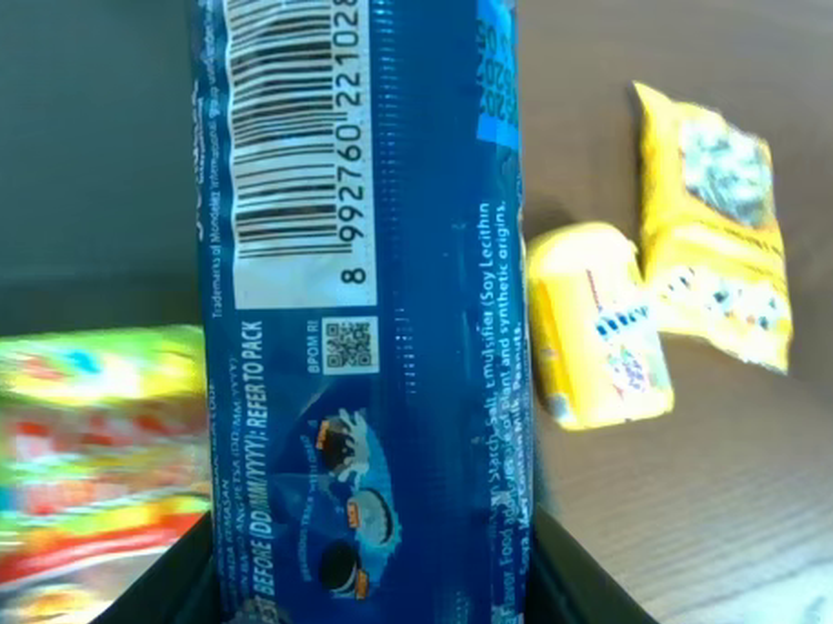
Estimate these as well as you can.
### Which is horizontally closer to the image's left edge, the yellow packet at [712, 235] or the blue packet at [355, 97]? Format: JSON
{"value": "the blue packet"}

### When painting this scene from back to front, would the yellow packet at [712, 235] be painted before the blue packet at [355, 97]? Format: JSON
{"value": "yes"}

### Would moving the blue packet at [355, 97] leftward in the camera view bring it horizontally closer to the yellow packet at [712, 235]? Format: JSON
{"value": "no"}

### To bring the camera into contact with one of the blue packet at [355, 97] or the yellow packet at [712, 235], which needs more travel? Format: JSON
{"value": "the yellow packet"}

